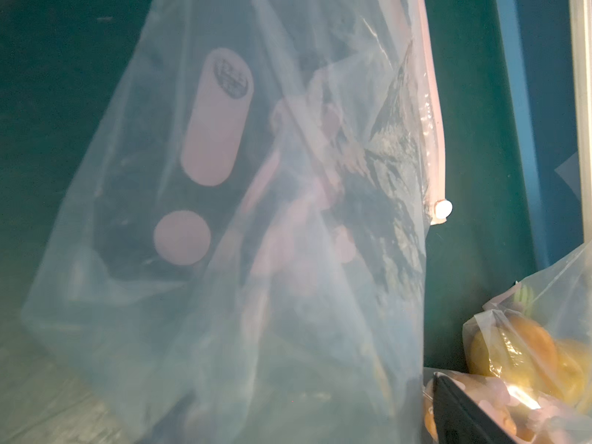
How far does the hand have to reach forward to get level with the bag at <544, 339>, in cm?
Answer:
11.9 cm.
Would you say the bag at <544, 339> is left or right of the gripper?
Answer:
Right.
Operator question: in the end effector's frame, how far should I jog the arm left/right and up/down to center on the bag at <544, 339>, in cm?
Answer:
Right 22.6 cm / down 11.6 cm.
